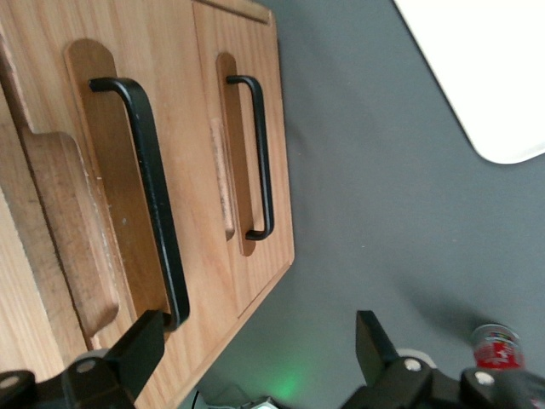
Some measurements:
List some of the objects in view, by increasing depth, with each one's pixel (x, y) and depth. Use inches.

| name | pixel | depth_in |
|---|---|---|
| wooden cabinet | [77, 142] | 7.2 |
| white panel | [487, 57] | 12.9 |
| red soda can | [497, 347] | 15.1 |

